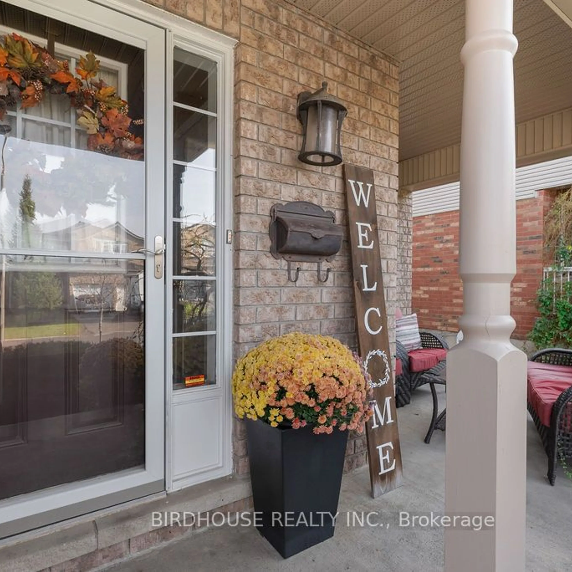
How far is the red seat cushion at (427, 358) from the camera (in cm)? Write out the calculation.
Edges: (408, 361), (446, 357)
Actual size ≈ 37.9 cm
Size in pixels = √((446 - 408)² + (361 - 357)²) = 38 px
Focal length ≈ 390 px
Distance = focal length · actual size / size in pixels = 390 · 37.9 / 38 = 389.0 cm
